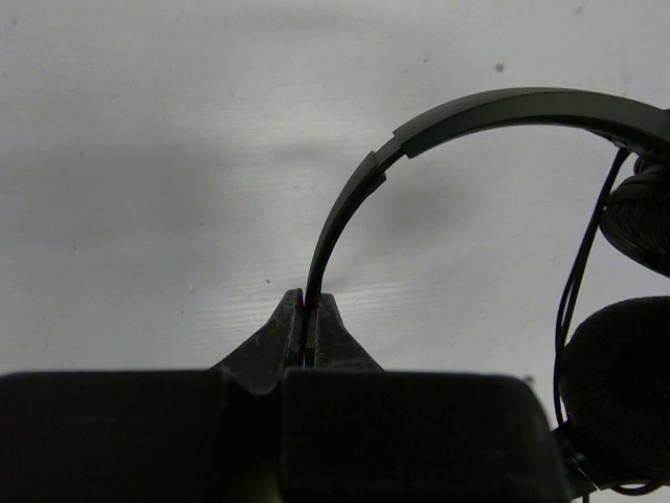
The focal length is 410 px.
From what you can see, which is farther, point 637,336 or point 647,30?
point 647,30

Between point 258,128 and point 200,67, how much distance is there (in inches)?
1.80

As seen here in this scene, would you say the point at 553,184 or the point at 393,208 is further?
the point at 553,184

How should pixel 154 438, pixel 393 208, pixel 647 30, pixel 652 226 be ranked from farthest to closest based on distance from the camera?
pixel 647 30 → pixel 393 208 → pixel 652 226 → pixel 154 438

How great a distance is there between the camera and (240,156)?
25.0 cm

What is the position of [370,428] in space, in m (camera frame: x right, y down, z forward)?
(0.003, 0.013, 0.032)

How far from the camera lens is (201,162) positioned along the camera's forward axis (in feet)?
0.803

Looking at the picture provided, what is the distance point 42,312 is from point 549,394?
393 millimetres

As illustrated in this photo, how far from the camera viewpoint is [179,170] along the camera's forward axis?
242 mm

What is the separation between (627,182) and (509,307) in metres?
0.214

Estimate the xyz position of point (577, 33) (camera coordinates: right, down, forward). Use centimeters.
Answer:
(18.0, -16.0, 29.2)

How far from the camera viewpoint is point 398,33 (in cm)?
25.9

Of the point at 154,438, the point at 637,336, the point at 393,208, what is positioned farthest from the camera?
the point at 393,208

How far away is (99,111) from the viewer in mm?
225

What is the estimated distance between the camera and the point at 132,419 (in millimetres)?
32

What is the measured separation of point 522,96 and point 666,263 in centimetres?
7.3

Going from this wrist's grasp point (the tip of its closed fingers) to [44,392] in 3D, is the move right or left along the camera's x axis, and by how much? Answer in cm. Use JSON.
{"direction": "left", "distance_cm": 1.8}

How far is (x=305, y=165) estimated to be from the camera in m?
0.261

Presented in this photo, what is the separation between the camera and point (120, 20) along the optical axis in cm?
21.9

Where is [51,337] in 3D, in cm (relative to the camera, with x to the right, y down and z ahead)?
(-16.5, 4.9, 24.3)

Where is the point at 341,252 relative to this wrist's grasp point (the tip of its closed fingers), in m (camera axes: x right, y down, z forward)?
(0.015, -0.019, 0.131)

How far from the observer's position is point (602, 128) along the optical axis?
0.102 meters

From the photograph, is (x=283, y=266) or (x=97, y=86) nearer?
(x=97, y=86)

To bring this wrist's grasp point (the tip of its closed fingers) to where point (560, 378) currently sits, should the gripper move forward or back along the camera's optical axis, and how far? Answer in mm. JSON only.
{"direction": "forward", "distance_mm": 21}

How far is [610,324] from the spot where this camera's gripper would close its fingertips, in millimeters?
123

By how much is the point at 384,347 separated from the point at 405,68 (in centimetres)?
19.3

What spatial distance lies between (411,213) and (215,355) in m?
0.165
